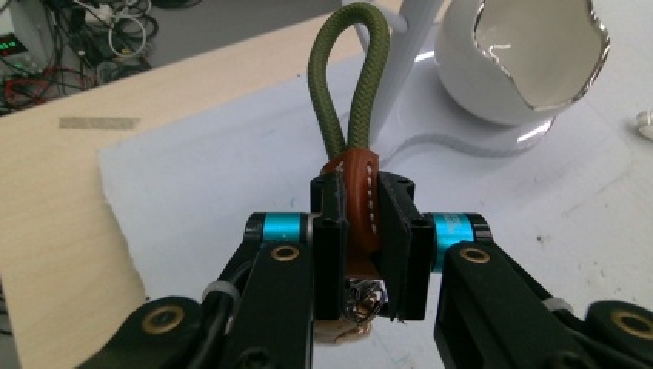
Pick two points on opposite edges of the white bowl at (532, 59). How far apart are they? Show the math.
Actual size ≈ 13.3 cm
Opposite edges: (438, 63), (604, 63)
Size in pixels = 604 − 438 = 166 px
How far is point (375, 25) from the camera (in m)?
0.109
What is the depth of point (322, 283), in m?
0.081
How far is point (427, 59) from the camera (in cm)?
34.2
